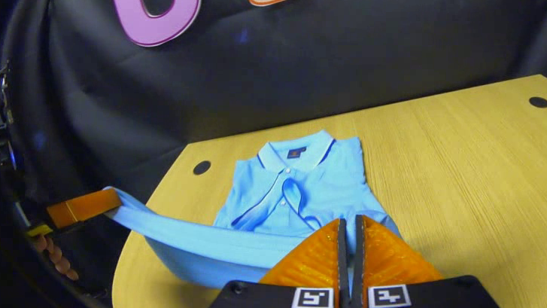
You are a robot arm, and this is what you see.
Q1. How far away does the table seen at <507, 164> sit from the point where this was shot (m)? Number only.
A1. 0.247

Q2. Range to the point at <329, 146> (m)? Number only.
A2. 0.478

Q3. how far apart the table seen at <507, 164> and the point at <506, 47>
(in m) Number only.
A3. 0.416

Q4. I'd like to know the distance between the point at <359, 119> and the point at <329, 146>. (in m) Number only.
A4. 0.117

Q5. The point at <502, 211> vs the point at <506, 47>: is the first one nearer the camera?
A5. Yes

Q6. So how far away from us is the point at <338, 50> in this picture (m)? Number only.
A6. 0.459

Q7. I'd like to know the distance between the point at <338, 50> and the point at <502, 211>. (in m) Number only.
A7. 0.466

